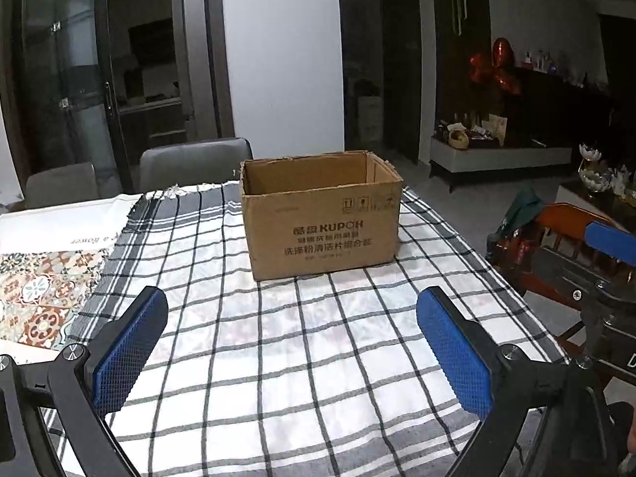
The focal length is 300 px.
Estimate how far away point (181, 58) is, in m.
1.573
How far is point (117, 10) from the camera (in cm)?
272.2
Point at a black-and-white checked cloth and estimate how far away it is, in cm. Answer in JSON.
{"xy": [286, 341], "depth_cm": 35.9}
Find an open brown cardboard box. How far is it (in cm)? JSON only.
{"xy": [324, 215], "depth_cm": 42.2}
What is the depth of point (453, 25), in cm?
202.8
